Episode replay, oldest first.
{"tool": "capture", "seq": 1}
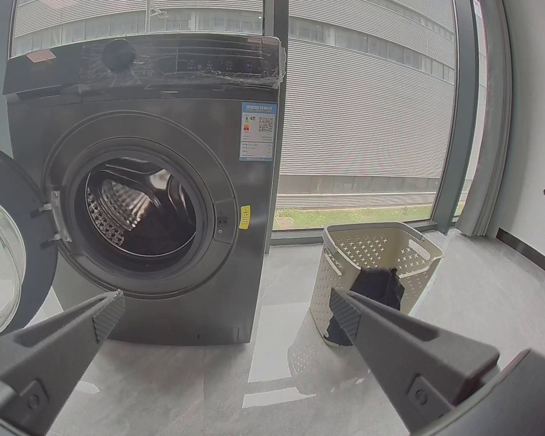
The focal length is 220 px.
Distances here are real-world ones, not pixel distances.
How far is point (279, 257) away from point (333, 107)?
Approx. 820 mm
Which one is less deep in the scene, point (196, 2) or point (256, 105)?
Point (256, 105)
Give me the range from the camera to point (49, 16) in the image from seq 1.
Approx. 419 mm
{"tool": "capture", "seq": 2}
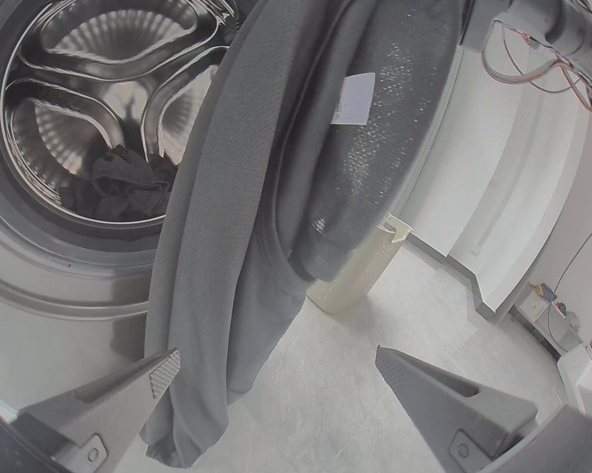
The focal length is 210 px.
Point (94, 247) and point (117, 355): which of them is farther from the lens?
Point (117, 355)
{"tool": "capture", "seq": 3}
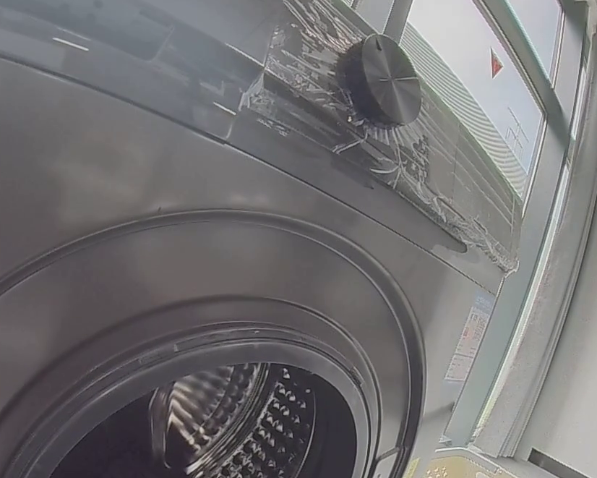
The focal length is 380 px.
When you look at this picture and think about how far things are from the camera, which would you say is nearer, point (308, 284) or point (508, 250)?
Point (308, 284)
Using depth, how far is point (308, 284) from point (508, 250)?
Approx. 281 mm
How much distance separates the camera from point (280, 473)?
Approx. 380 mm
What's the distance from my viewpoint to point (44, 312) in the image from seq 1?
Approx. 524 mm
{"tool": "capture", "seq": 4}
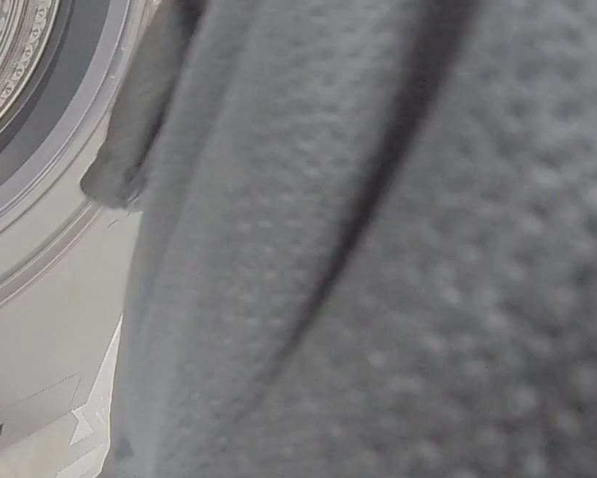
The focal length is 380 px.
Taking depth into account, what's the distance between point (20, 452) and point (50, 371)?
Approx. 147 mm
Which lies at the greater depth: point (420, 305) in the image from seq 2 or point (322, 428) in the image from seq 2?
Point (420, 305) in the image from seq 2
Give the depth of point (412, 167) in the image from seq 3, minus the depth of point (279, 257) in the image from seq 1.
-903 mm
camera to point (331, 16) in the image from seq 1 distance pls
Approx. 815 mm
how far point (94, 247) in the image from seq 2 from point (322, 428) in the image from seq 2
Approx. 537 mm
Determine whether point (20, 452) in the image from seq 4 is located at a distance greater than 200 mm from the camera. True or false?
True
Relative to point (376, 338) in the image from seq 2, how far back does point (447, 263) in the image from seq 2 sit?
Approx. 1417 mm
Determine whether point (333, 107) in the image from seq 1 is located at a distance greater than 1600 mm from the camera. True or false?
False
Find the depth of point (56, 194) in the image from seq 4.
Approx. 240 mm
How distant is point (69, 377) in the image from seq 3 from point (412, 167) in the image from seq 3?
Approx. 252 mm
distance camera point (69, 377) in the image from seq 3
Approx. 159 mm
